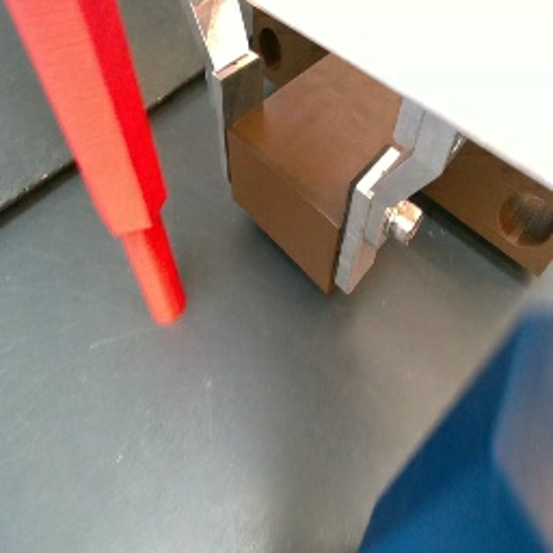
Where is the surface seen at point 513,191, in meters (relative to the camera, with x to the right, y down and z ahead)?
(0.107, -0.029, 0.148)

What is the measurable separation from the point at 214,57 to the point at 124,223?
0.069m

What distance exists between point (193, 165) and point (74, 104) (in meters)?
0.112

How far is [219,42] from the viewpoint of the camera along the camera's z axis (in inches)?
5.53

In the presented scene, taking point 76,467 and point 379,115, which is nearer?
point 76,467

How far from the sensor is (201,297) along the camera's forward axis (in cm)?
15.2

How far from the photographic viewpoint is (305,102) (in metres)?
0.155

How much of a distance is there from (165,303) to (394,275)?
4.00 inches

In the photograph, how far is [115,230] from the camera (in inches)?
4.28

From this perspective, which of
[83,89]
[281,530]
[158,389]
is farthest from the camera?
[158,389]

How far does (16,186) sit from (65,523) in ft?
0.432

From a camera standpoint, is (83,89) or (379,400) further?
(379,400)

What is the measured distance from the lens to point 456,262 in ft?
0.518

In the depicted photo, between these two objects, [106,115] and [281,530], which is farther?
[281,530]

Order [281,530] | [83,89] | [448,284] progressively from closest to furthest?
[83,89] < [281,530] < [448,284]

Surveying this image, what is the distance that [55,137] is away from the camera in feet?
0.599

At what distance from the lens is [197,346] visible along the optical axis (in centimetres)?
14.0

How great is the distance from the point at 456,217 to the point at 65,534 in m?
0.187

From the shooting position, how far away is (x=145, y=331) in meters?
0.144

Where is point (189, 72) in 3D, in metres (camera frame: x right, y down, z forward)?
(-0.054, -0.104, 0.224)

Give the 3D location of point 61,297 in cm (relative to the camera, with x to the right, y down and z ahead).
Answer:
(-9.5, 0.6, 15.3)

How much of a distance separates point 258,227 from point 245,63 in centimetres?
5.7

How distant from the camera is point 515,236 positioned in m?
0.158
